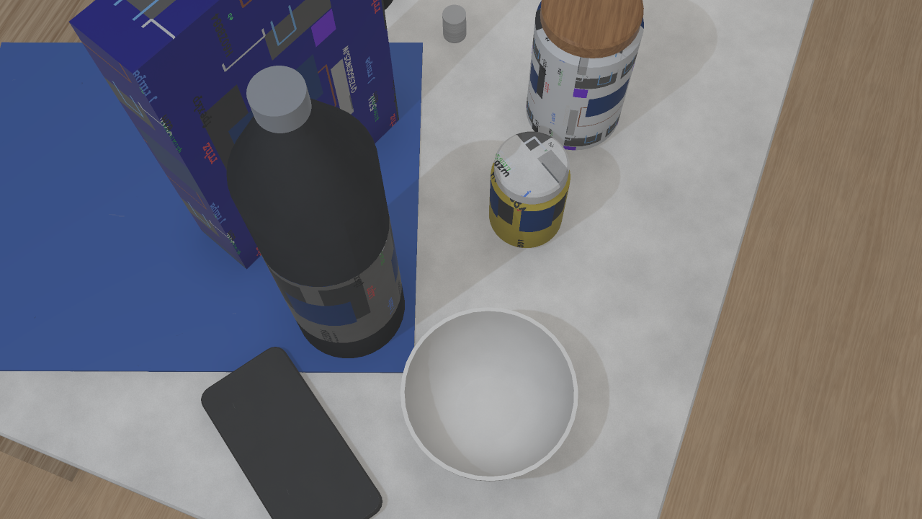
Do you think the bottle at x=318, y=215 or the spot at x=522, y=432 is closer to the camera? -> the bottle at x=318, y=215
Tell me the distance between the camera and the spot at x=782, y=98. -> approx. 0.822 m
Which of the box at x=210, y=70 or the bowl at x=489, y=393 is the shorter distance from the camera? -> the box
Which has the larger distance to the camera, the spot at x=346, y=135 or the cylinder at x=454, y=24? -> the cylinder at x=454, y=24
